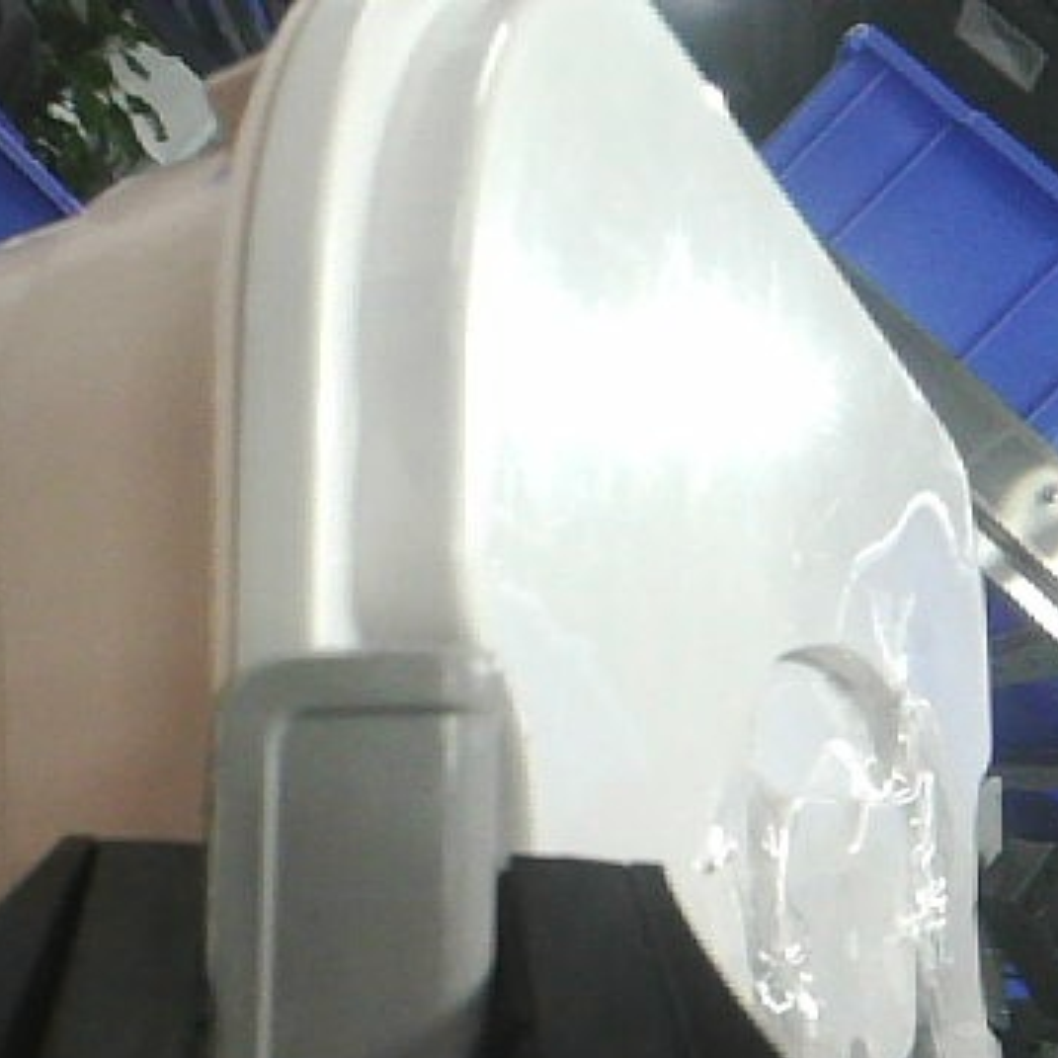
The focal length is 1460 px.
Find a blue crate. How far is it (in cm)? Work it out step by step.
Location: (911, 179)
Edge pixels: (912, 315), (1042, 165)
Span in the image = sqrt((1042 - 912)**2 + (315 - 165)**2) = 198 px
Physical span ~ 13.4 cm
Depth = focal length * physical span / span in the image = 1460 * 13.4 / 198 = 98.8 cm
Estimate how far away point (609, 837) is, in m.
0.14
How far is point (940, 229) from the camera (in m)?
1.02
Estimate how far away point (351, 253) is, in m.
0.11
